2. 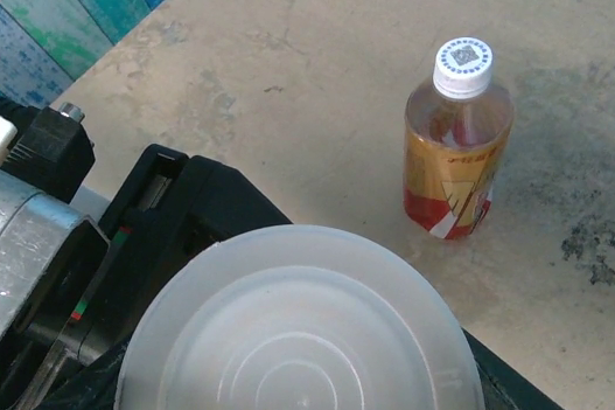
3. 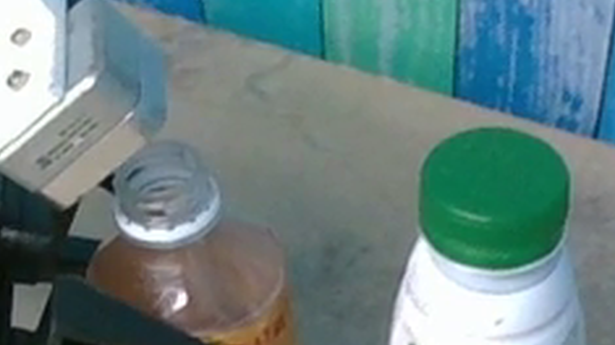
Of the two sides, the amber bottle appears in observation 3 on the left.
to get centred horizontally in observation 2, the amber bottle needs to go left.
